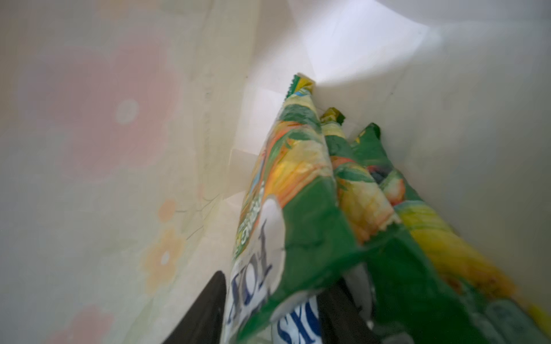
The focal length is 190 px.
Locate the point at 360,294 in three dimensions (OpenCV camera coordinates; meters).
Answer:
(0.036, 0.046, 0.077)

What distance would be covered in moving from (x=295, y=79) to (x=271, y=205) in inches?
4.00

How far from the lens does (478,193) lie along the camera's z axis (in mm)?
107

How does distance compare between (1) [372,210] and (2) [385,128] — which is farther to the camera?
(2) [385,128]

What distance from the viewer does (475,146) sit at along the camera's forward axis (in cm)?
10.9

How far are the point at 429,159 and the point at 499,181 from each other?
0.033 meters

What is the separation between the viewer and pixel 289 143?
0.297 feet

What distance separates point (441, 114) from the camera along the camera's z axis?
12.4 cm

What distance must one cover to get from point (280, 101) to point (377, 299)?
13.7cm

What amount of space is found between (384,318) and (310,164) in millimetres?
60

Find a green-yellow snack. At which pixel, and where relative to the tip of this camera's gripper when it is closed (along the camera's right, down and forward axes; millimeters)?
(298,193), offset (9, -43, -23)

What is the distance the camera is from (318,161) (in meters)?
0.079

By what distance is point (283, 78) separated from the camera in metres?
0.149

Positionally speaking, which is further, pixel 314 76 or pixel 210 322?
pixel 314 76

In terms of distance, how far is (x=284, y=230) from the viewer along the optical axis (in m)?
0.068

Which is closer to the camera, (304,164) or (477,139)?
(304,164)

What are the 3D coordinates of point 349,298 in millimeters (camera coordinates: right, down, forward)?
(32, 48, 79)

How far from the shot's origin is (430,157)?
12.8 cm
